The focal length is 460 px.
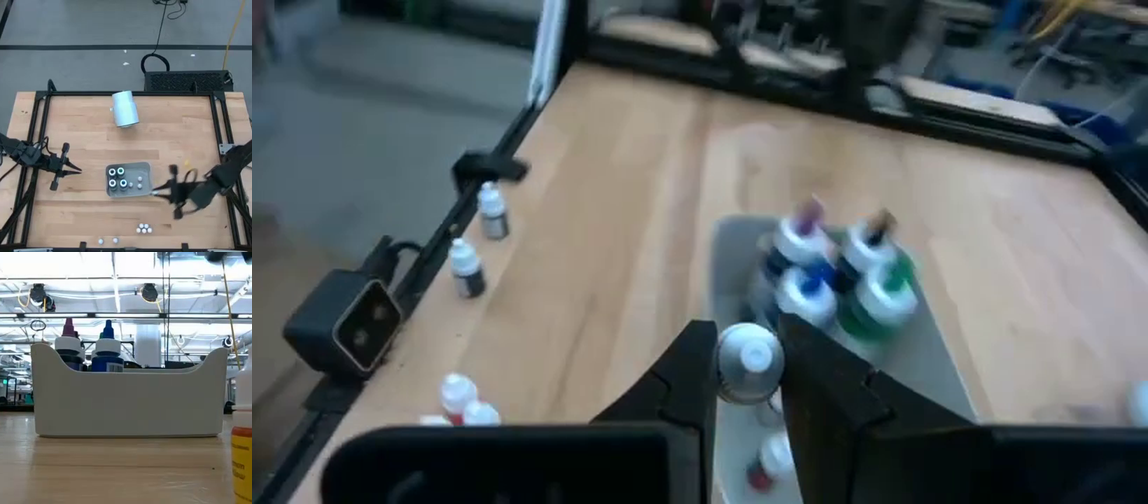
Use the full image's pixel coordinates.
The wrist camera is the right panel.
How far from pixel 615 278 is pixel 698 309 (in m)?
0.07

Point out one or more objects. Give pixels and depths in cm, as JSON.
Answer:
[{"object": "white-capped small bottle", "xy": [748, 356], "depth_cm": 8.8}]

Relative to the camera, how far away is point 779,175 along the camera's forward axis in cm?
48.2

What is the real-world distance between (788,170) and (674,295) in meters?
0.22

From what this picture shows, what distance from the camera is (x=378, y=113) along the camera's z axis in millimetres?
1557

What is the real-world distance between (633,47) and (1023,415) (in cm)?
56.4

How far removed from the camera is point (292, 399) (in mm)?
268

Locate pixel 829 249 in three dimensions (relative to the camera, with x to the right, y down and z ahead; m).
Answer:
(0.078, -0.002, 0.278)

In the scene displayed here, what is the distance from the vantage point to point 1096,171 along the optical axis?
0.61m

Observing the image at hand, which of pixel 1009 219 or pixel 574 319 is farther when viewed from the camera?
pixel 1009 219

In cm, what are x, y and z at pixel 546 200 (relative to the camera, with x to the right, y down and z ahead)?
(-13.7, -4.7, 39.9)

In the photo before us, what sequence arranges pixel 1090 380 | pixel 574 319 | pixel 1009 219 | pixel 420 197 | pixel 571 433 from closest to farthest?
pixel 571 433 → pixel 574 319 → pixel 1090 380 → pixel 1009 219 → pixel 420 197

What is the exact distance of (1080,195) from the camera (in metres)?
0.57

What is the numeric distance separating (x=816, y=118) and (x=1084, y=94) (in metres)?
3.40

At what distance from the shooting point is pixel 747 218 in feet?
1.00

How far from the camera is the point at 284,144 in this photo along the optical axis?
4.512 ft

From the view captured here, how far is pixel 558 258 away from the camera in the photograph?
35.7 cm

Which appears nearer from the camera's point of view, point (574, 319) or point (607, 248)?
point (574, 319)
